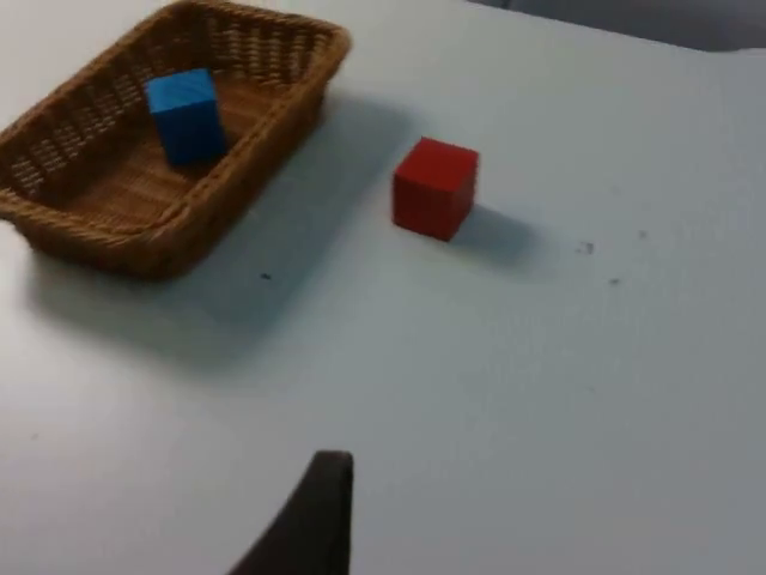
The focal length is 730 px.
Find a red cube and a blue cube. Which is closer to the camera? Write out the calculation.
Red cube: at (433, 186), depth ~ 52.0 cm
Blue cube: at (186, 113), depth ~ 58.0 cm
Depths: 52.0 < 58.0
Closer: red cube
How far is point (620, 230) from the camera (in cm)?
55.2
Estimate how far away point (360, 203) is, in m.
0.588
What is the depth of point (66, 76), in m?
0.737
